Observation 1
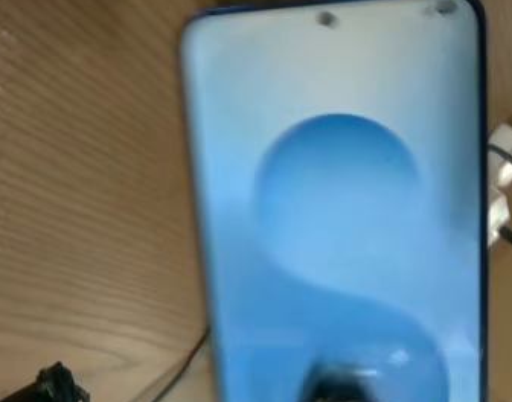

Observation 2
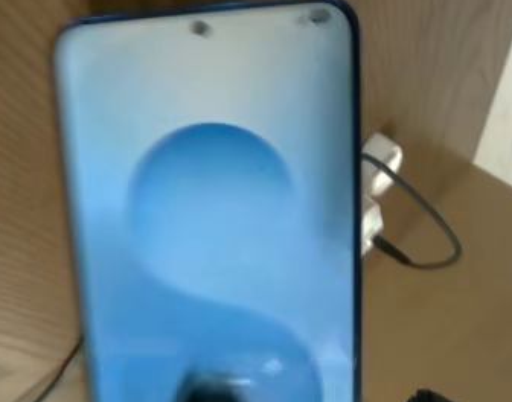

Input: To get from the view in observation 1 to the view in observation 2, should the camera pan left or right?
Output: right
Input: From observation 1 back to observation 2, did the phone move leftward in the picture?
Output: yes
